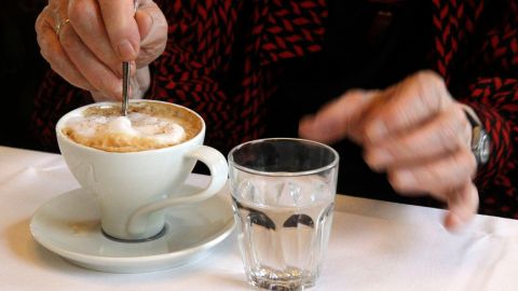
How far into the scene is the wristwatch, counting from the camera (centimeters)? 84.5 cm.
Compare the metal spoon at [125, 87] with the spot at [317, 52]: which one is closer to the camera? The metal spoon at [125, 87].
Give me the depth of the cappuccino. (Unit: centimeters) 73.8 cm.
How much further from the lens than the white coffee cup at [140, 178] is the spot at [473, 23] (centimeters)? 28.3 cm.
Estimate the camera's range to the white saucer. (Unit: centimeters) 71.6 cm.
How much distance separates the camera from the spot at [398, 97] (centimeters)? 74.3 cm.
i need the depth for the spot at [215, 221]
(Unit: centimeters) 77.2 cm.
